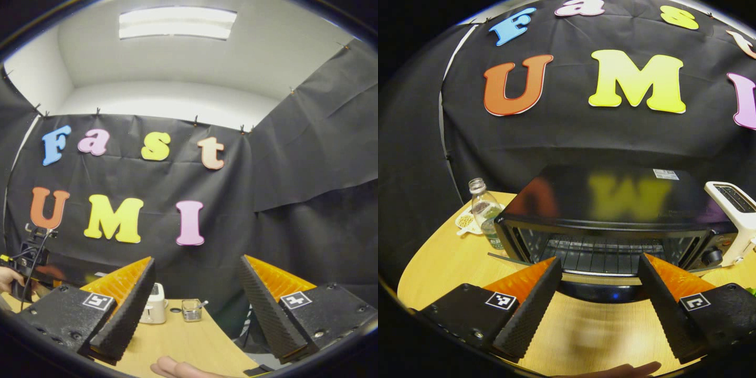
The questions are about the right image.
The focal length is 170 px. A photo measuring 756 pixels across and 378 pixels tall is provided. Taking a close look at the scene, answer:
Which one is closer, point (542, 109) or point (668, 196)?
point (668, 196)

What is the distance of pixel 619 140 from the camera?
511 mm

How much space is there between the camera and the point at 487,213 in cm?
27.2

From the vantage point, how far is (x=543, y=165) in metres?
0.615

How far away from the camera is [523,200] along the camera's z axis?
0.222m

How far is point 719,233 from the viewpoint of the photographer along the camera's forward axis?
122 mm

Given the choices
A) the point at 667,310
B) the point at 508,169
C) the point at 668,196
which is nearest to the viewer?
the point at 667,310

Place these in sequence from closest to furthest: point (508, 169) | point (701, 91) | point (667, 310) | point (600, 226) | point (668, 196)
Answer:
point (667, 310)
point (600, 226)
point (668, 196)
point (701, 91)
point (508, 169)

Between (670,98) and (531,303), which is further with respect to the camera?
(670,98)

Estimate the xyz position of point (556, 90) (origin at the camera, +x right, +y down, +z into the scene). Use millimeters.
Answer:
(-58, -383, 489)

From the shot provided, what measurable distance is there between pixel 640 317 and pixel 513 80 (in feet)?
2.777

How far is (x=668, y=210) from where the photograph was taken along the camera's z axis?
17.1 cm

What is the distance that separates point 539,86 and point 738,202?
2.295 ft

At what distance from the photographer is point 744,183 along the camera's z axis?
39.4 cm

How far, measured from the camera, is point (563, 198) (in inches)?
8.57

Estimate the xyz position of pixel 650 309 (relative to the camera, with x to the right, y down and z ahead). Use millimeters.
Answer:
(126, 237, 188)

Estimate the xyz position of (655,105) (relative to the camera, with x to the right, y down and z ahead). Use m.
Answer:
(0.269, -0.317, 0.426)

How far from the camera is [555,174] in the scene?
294 millimetres

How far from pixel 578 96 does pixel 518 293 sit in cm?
58.7

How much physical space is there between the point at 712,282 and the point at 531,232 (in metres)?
0.370

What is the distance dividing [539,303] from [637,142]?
54.7 centimetres

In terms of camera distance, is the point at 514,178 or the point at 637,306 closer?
the point at 637,306

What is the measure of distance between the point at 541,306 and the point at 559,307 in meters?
0.201
